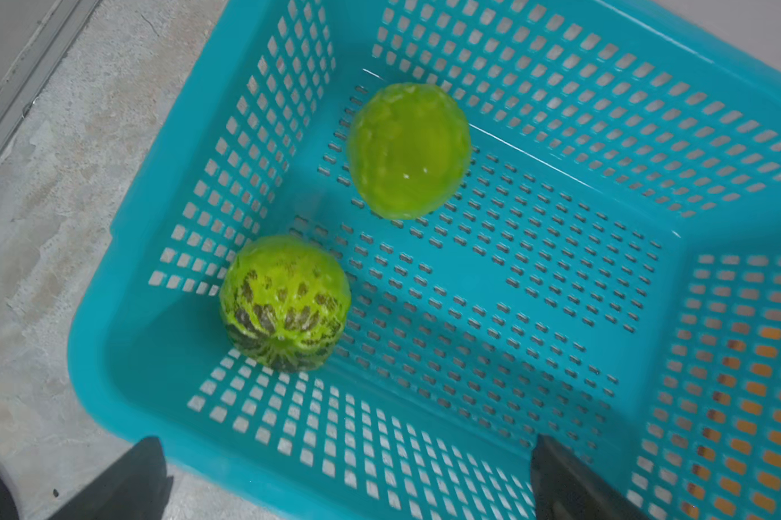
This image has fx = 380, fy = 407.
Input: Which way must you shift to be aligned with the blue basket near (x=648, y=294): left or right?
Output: right
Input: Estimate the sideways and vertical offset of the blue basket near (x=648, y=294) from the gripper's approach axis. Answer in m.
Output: 0.212 metres right; 0.071 metres down
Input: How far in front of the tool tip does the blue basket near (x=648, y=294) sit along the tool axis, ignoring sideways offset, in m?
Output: 0.160 metres
